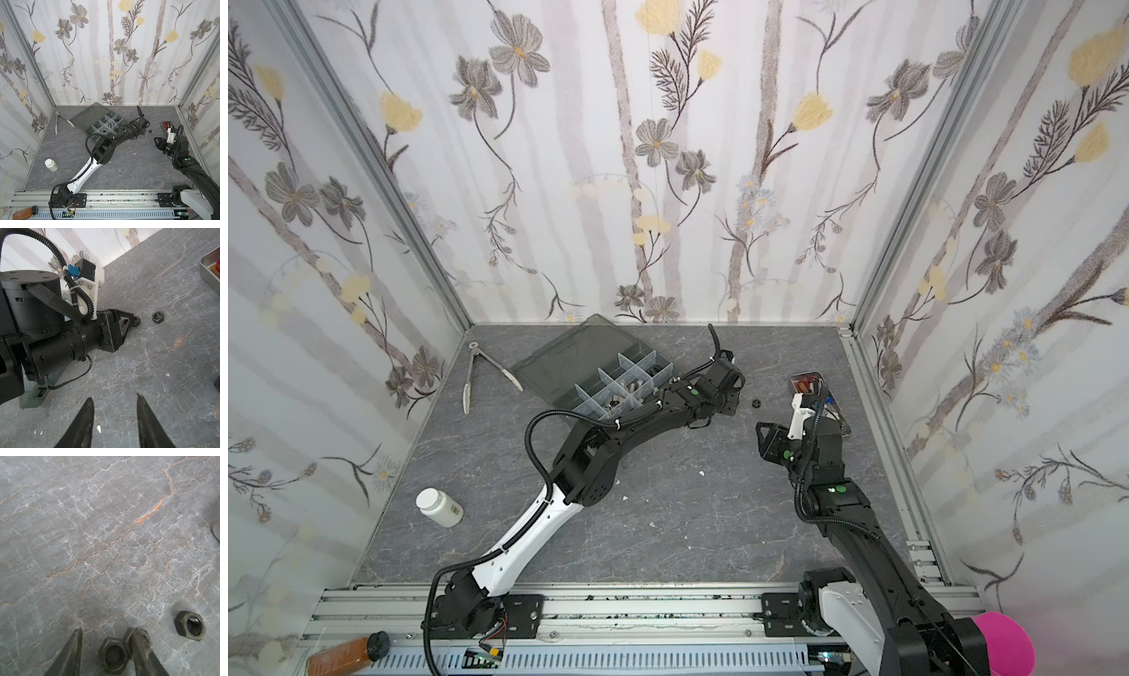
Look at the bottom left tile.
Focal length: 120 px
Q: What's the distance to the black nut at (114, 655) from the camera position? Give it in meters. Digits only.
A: 0.10
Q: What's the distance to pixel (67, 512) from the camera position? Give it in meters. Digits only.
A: 0.14
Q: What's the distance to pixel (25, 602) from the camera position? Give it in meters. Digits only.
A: 0.10
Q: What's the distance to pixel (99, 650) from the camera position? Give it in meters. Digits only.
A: 0.10
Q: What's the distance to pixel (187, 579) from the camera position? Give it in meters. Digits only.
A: 0.13
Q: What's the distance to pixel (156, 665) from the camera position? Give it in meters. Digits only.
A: 0.06
